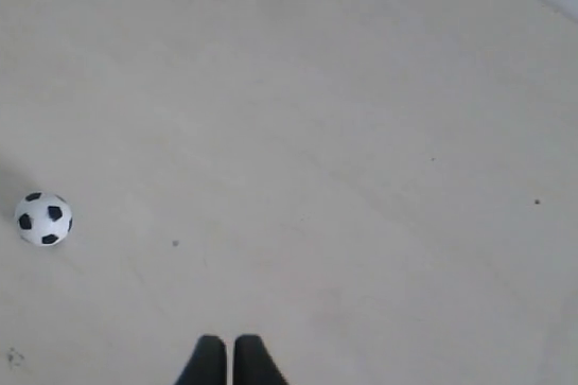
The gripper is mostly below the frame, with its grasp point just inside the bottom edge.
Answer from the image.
How far in the gripper's pointing direction does the soccer ball located at (44,217) lie beyond the fingertips?
(a) 14 cm
(b) 21 cm
b
In which direction and by how much should the end effector translate sideways to align with the soccer ball located at (44,217)?
(a) 12 cm right
(b) 12 cm left
b
